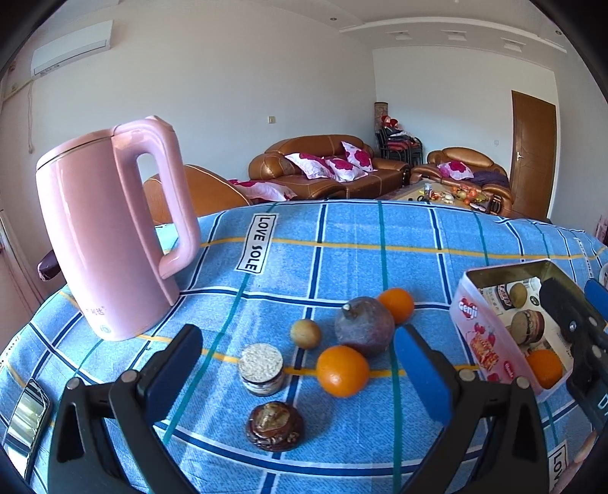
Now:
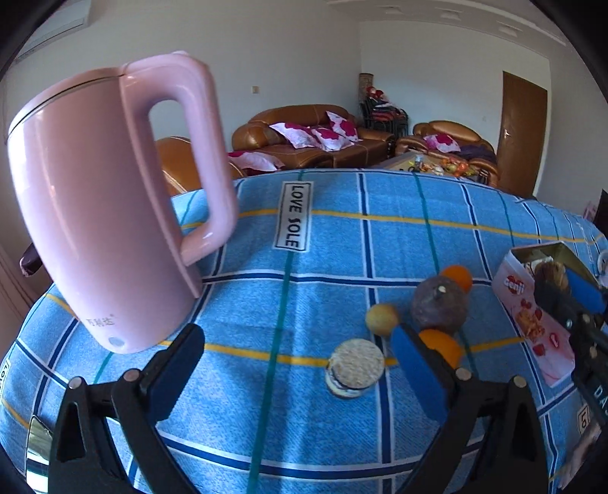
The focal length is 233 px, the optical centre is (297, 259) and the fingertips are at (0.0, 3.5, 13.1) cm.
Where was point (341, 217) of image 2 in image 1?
[296, 244]
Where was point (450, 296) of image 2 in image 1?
[364, 316]
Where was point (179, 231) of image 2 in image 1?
[159, 252]
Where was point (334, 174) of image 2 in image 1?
[300, 206]
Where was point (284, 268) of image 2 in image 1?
[239, 286]
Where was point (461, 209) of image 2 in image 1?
[425, 233]
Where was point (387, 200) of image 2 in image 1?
[345, 228]
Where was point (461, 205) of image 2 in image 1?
[426, 229]
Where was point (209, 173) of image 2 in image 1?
[174, 211]
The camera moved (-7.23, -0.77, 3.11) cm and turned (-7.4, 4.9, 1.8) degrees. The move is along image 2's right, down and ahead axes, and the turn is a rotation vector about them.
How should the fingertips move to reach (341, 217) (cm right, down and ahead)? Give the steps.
In image 1: (296, 244)
Lens distortion: small
With the camera's turn undone = (296, 244) rotated by (7.4, -4.9, -1.8) degrees = (275, 214)
Disparity in x = 275 − 341 = -66 px
Pixels from centre = 275 − 297 = -22 px
Depth = (focal length × move right − pixels from centre × move ahead) ÷ disparity = (233 × (-7.23) − (-22) × 3.11) ÷ (-66) = (-1684.59 − (-68.42)) ÷ (-66) = -1616.17 ÷ (-66) = 24.5 cm
Right of the camera ≈ 4.7 cm
Down from the camera ≈ -4.6 cm
Offset = (right, down, depth) − fingertips = (4.7, -4.6, 24.5) − (0.0, 3.5, 13.1) = (4.7, -8.1, 11.4) cm
Between the fingers? no
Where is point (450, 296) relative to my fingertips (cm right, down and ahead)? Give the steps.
In image 1: (364, 316)
Lens distortion: too large to triangulate
Depth ≈ 13.7 cm
Right of the camera ≈ 10.8 cm
Down from the camera ≈ 2.6 cm
Offset = (right, down, depth) − fingertips = (10.8, 2.6, 13.7) − (0.0, 3.5, 13.1) = (10.8, -0.9, 0.6) cm
Between the fingers? no
